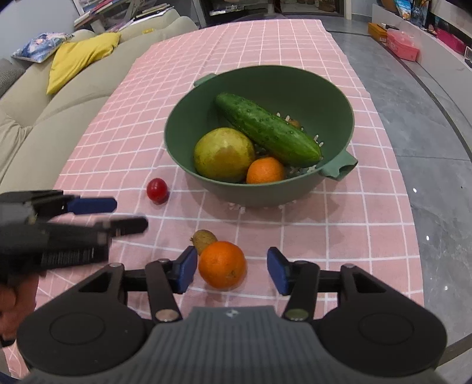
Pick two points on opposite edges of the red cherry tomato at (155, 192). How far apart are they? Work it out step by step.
Real span: about 2.9 cm
Edges: (148, 198), (167, 185)
Apparent span = sqrt((167 - 148)^2 + (198 - 185)^2) = 23 px
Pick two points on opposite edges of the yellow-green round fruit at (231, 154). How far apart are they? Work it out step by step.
Real span: about 6.7 cm
Edges: (194, 149), (255, 158)
Apparent span = sqrt((255 - 194)^2 + (158 - 149)^2) = 62 px
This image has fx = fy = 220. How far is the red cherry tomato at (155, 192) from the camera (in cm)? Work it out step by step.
Depth = focal length * real span / apparent span = 220 * 2.9 / 23 = 27.7 cm
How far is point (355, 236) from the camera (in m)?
0.20
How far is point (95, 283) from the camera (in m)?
0.07
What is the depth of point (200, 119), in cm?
26.7
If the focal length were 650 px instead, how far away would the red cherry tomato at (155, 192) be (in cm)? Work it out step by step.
Depth = focal length * real span / apparent span = 650 * 2.9 / 23 = 82.0 cm
